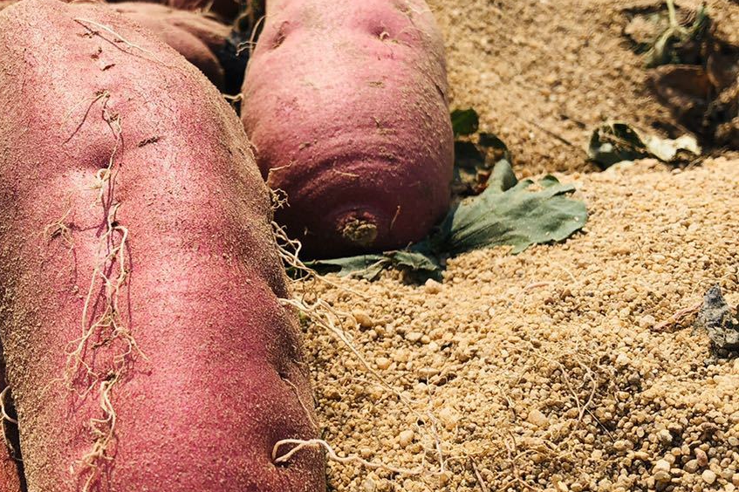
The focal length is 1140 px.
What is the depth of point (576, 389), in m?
0.31
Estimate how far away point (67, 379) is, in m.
0.29
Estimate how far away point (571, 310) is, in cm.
33.5
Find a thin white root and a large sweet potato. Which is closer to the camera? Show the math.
Thin white root: at (339, 456), depth ≈ 30.2 cm
Large sweet potato: at (352, 92), depth ≈ 37.9 cm
Depths: 30.2 < 37.9
Answer: thin white root
